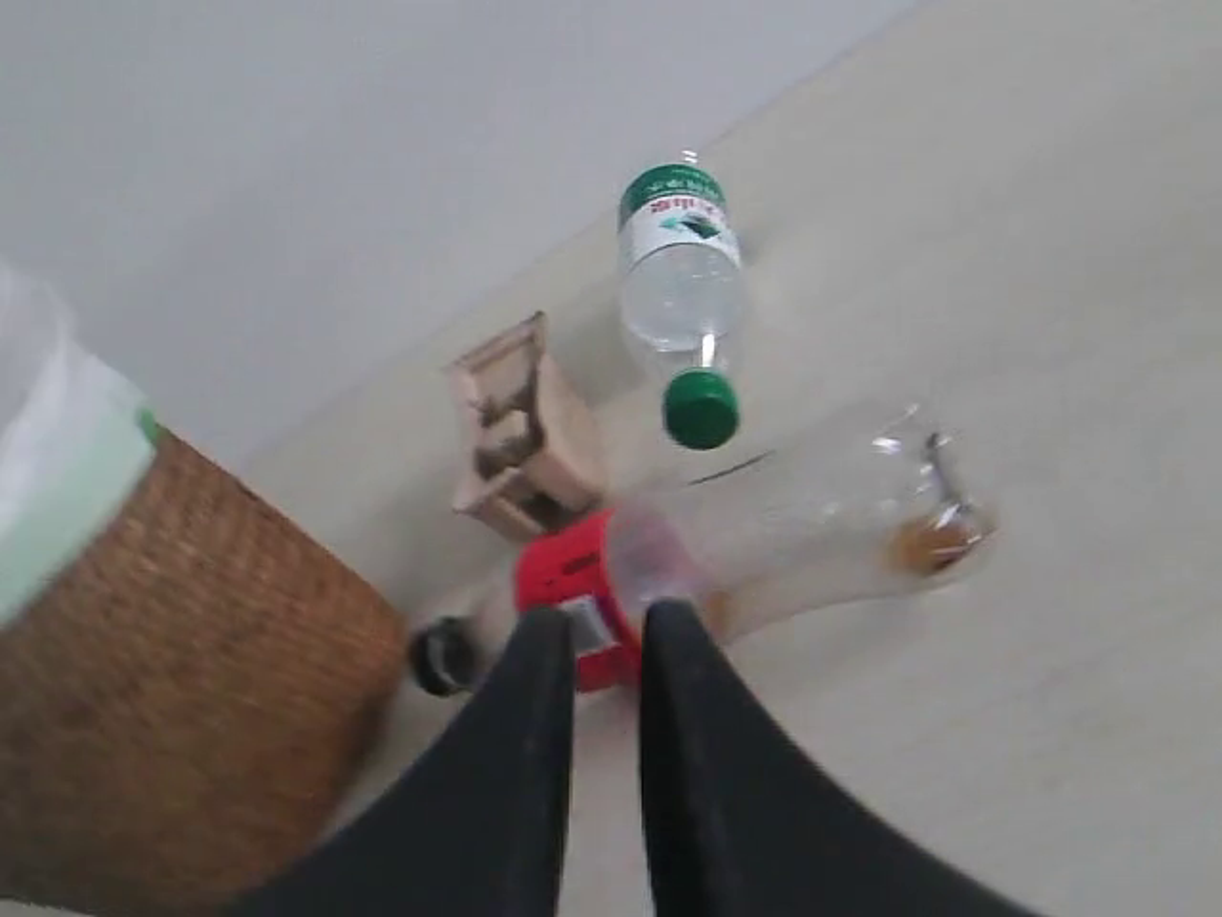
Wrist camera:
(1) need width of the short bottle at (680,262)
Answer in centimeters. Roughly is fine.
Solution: 6
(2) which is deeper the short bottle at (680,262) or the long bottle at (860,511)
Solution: short bottle
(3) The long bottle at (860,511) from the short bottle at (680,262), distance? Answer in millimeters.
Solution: 157
